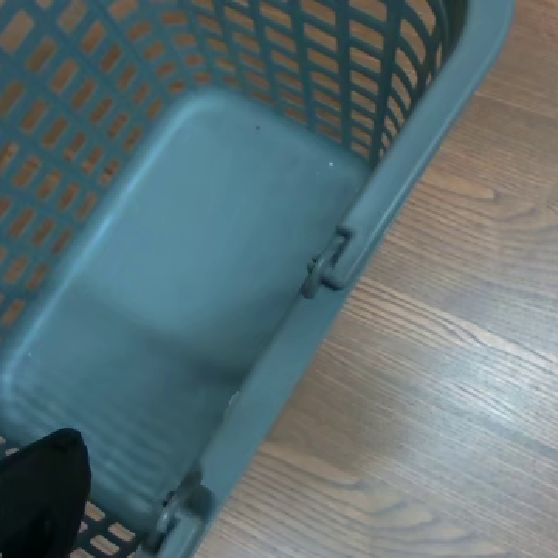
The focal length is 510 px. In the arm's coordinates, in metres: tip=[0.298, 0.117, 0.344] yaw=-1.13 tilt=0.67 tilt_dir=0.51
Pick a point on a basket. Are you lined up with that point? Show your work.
Basket: pixel (135, 163)
Spot straight below the gripper: (362, 403)
Offset right in the picture: about -0.211 m
Offset up in the picture: about 0.214 m
Picture right, in the arm's axes = (cos(yaw), sin(yaw)) = (cos(-1.13), sin(-1.13)) = (0.427, -0.904)
Picture up, in the arm's axes = (-sin(yaw), cos(yaw)) = (0.904, 0.427)
Move = offset right * picture right + offset up * picture up = -0.211 * (0.427, -0.904) + 0.214 * (0.904, 0.427) = (0.103, 0.282) m
Target = tip + move = (0.298, 0.117) + (0.103, 0.282) = (0.401, 0.399) m
Length of the move = sqrt(0.103^2 + 0.282^2) = 0.300 m
Lined up (within 0.02 m)? 0.300 >= 0.02, so no
